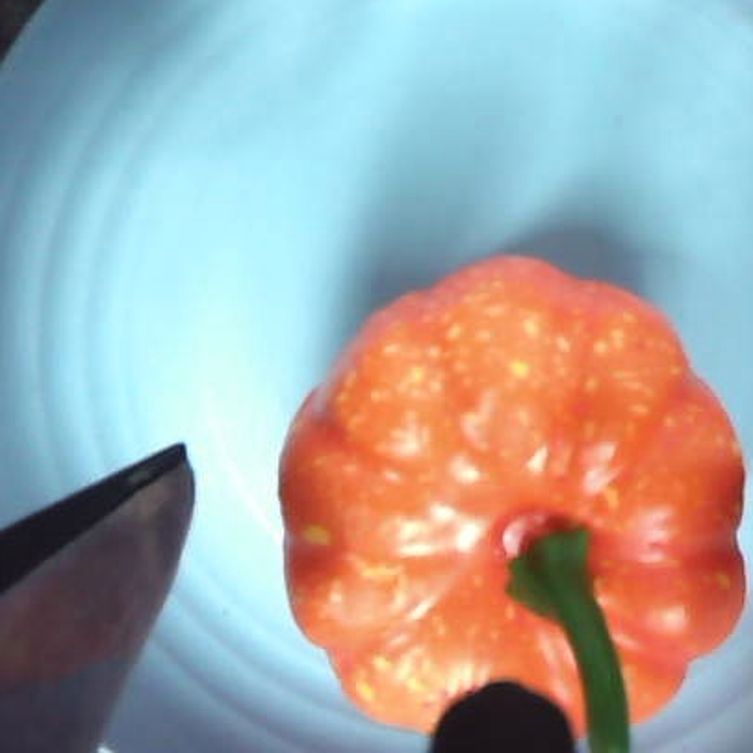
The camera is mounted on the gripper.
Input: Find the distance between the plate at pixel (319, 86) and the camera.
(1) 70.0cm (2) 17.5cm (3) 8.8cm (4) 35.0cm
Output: 2
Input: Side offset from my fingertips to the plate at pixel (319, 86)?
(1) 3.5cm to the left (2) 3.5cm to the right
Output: 1
